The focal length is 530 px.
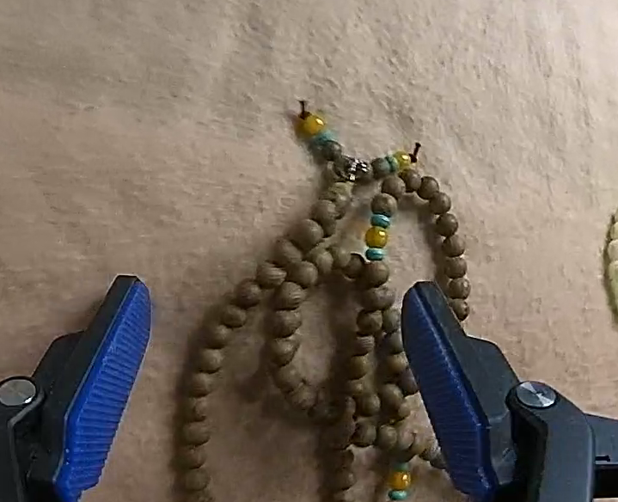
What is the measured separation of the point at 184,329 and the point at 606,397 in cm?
15.3

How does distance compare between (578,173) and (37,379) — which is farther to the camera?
(578,173)

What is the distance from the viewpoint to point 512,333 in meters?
0.16

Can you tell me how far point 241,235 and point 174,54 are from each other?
0.05 m

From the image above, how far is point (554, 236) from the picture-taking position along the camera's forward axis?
16.9cm

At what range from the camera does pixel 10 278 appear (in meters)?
0.11

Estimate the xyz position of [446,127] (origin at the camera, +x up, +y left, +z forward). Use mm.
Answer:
(37, -43, 158)

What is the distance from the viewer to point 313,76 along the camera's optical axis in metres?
0.14

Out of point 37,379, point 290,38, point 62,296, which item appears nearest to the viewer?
point 37,379

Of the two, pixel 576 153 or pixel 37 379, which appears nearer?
pixel 37 379

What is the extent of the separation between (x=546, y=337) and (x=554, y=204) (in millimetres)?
46

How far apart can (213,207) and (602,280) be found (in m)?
0.14

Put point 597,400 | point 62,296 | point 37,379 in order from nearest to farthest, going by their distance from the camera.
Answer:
point 37,379
point 62,296
point 597,400

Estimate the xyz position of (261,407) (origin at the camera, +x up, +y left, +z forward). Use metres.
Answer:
(-0.040, 0.012, 0.132)

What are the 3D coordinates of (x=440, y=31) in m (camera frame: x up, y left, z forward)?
(0.071, -0.045, 0.161)

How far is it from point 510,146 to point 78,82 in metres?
0.14

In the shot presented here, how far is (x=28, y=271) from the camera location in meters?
0.12

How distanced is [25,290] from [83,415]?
51mm

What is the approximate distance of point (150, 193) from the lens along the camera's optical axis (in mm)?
127

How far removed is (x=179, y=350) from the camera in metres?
0.13

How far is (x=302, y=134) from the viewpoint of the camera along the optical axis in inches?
5.58

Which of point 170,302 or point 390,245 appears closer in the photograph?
point 170,302

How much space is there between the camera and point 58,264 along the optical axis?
11.8cm
